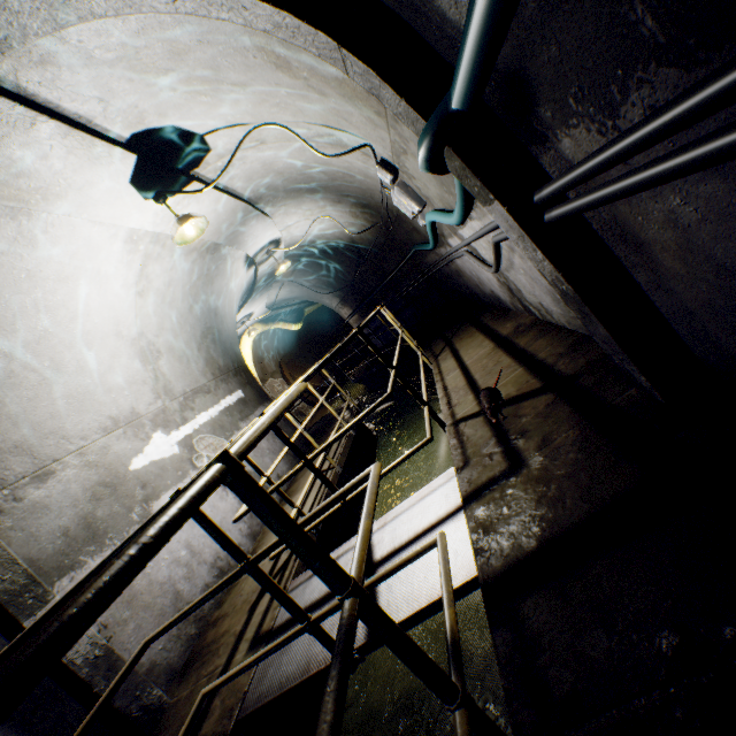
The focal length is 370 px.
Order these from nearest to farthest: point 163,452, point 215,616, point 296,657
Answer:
point 296,657, point 215,616, point 163,452

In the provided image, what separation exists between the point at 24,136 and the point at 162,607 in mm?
4112

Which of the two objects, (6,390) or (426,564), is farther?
(6,390)

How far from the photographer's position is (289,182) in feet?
18.9

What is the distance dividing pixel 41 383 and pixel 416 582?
4.04 metres

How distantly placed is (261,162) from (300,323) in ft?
39.5

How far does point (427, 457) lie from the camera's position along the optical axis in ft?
18.9

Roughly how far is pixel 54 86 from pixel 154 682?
4692 millimetres

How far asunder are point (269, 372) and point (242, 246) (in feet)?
32.1

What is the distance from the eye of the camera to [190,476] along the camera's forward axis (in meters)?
4.88

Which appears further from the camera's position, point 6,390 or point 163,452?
point 163,452

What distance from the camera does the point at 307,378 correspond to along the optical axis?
2.78 meters

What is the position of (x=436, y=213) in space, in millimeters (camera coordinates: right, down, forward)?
(680, -1537, 3656)

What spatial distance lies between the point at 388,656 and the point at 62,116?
4.95 m

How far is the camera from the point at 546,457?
6.81 ft

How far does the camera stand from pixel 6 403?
3357 mm

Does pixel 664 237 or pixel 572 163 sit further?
pixel 572 163

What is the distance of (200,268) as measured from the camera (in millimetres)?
6137

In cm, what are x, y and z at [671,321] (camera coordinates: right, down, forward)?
(135, -21, 164)

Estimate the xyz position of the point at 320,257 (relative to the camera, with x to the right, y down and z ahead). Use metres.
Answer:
(-1.31, -3.04, 10.08)

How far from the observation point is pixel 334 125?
11.5ft

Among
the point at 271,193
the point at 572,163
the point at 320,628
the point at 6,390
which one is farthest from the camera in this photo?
the point at 271,193

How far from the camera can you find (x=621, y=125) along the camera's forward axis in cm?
105
